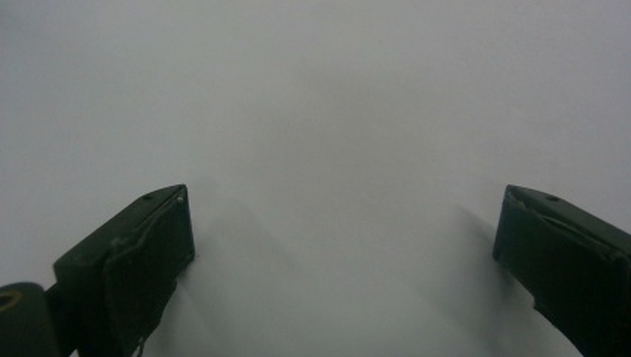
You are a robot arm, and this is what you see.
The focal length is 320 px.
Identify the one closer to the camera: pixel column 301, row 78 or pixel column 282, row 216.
pixel column 282, row 216
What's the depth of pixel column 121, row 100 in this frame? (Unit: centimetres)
around 14.1 cm
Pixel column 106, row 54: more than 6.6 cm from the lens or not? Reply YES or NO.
YES
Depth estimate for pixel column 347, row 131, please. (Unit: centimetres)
around 13.6 cm
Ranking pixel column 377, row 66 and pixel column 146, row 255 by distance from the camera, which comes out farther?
pixel column 377, row 66
